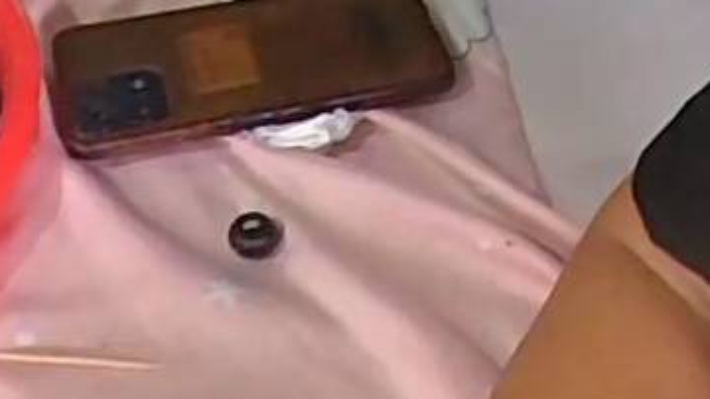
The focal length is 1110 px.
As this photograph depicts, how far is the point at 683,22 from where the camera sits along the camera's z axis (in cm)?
170.1

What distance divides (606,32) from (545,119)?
6.80 inches

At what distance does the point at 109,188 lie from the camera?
0.451 metres

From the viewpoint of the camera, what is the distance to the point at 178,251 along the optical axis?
0.433 meters

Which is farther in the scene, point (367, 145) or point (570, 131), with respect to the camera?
point (570, 131)

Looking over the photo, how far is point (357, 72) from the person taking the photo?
18.84 inches

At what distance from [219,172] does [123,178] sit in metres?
0.039

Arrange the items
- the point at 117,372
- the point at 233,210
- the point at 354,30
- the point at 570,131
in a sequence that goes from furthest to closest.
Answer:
1. the point at 570,131
2. the point at 354,30
3. the point at 233,210
4. the point at 117,372

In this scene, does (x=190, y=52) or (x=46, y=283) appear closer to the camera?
(x=46, y=283)

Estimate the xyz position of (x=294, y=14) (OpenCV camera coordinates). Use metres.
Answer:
(-0.027, -0.084, 0.502)

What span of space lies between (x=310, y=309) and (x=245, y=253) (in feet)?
0.115

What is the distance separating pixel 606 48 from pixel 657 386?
1.429m

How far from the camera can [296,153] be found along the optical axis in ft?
1.491

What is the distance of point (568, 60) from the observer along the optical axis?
1664 mm

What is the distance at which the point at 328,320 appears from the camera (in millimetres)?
411

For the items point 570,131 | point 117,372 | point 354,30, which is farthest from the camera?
point 570,131

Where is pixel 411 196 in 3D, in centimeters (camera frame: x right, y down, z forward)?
(2.2, -0.1, 44.1)

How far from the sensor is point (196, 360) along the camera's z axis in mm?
400

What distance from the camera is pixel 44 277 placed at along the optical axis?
421 mm

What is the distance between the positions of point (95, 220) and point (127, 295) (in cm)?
3.6

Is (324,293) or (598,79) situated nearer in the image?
(324,293)

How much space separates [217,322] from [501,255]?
0.355 ft

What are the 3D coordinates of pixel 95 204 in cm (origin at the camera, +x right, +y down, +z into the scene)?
(-10.1, 0.2, 44.1)
